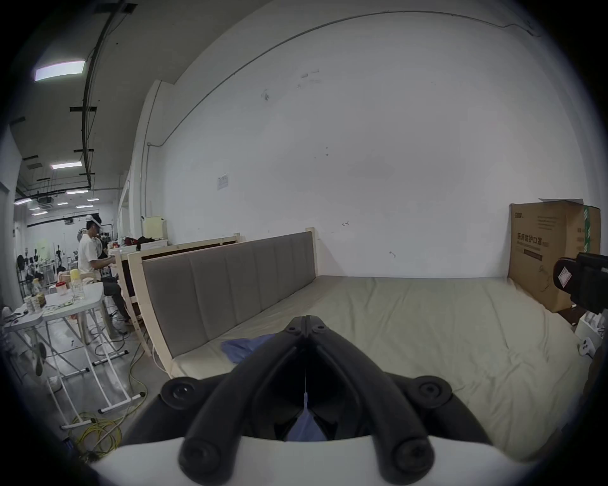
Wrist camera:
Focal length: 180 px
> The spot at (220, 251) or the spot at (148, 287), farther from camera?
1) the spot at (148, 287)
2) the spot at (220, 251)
2
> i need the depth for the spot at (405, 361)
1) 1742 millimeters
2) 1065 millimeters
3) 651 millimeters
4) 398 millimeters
4
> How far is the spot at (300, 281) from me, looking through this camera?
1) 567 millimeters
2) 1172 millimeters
2
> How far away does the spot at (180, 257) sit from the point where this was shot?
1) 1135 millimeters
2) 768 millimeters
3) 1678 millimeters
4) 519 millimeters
4
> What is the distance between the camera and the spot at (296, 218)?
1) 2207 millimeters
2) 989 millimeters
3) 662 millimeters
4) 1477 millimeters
4
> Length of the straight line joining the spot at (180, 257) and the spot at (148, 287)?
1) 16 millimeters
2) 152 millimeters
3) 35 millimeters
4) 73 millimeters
2
